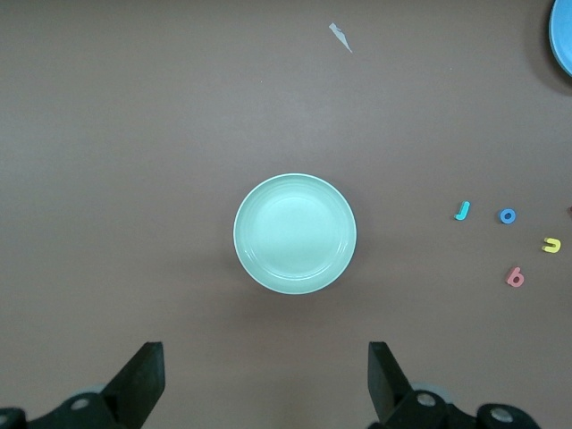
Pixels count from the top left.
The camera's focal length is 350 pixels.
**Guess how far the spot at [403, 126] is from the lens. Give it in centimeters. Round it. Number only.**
56

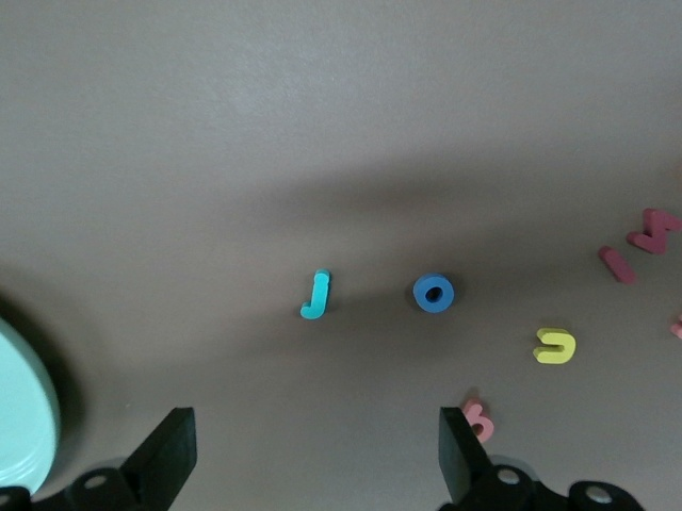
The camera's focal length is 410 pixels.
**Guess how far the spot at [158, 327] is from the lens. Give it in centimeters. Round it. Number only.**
28

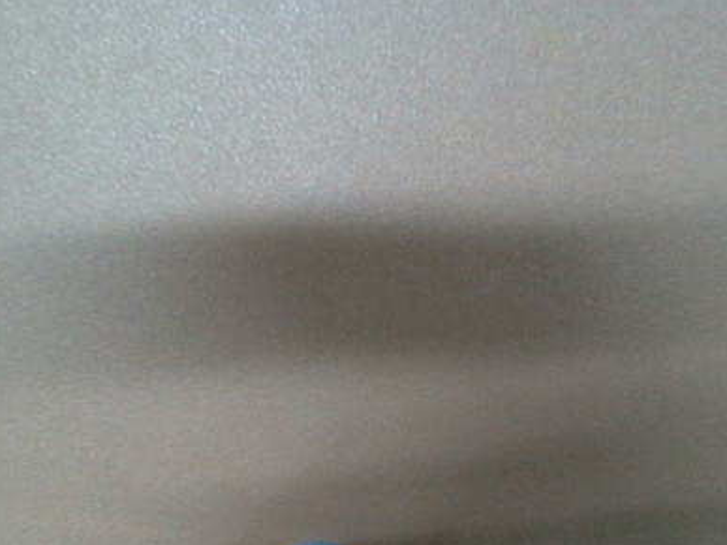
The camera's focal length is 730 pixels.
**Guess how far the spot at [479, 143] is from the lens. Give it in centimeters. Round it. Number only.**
14

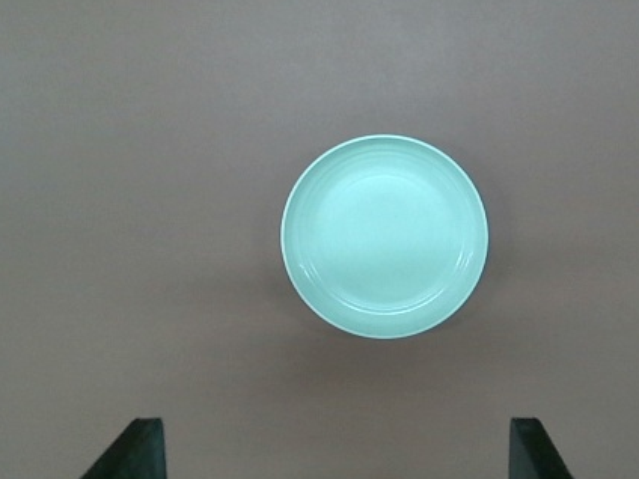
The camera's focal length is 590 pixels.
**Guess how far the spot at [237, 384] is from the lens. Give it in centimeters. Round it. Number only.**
62

